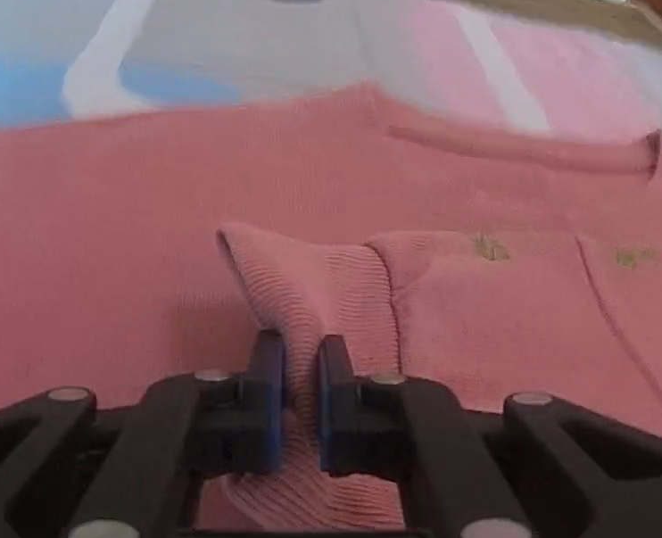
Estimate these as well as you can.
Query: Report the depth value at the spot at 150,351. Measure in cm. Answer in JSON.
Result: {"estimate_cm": 20.2}
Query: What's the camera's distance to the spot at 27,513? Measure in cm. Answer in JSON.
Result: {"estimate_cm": 7.0}
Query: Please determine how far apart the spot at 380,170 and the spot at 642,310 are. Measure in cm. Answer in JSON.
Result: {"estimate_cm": 13.1}
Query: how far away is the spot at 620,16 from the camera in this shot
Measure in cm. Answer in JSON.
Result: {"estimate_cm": 182.6}
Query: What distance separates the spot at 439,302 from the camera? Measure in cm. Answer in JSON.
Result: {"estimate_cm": 23.7}
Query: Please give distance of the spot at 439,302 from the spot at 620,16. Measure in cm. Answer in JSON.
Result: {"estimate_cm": 197.7}
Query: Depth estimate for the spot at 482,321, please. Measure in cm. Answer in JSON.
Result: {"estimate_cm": 23.8}
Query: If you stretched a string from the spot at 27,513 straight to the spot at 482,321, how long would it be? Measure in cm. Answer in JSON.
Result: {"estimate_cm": 19.1}
